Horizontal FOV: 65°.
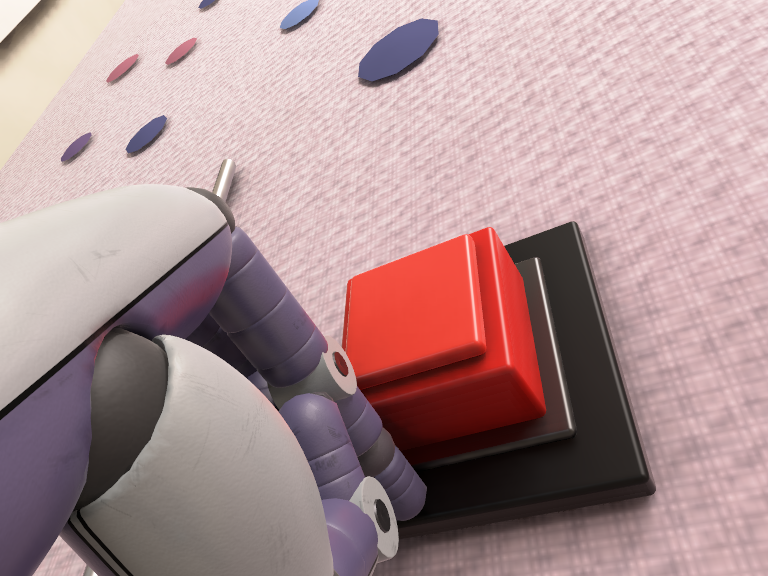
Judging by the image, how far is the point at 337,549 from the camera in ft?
0.373

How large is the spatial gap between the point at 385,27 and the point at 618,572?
39.5cm

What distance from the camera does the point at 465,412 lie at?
172mm

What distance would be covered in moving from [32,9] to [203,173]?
1.268 metres

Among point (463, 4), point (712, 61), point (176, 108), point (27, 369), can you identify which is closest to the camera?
point (27, 369)

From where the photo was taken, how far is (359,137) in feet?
1.178

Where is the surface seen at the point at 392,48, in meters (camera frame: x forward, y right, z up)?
(0.394, 0.006, 0.158)

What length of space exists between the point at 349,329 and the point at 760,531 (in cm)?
11.9

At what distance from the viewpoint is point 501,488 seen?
0.171 m

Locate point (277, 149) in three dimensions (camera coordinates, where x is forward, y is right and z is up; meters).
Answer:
(0.408, -0.073, 0.095)

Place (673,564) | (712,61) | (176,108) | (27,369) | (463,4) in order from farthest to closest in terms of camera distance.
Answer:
(176,108) > (463,4) > (712,61) > (673,564) > (27,369)

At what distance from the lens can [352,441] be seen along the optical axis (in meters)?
0.157

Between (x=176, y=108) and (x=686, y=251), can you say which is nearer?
(x=686, y=251)

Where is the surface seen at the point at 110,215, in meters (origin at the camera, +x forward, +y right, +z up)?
(0.096, -0.044, 0.012)

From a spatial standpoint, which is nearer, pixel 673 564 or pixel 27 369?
pixel 27 369

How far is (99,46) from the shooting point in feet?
3.334

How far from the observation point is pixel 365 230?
0.978 ft

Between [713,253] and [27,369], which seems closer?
[27,369]

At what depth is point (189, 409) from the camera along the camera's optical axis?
3.10 inches

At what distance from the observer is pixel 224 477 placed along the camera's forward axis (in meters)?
0.080

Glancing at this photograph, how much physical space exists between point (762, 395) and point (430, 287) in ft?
0.309

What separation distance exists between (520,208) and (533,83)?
0.287 ft

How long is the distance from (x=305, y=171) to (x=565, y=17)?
0.170m
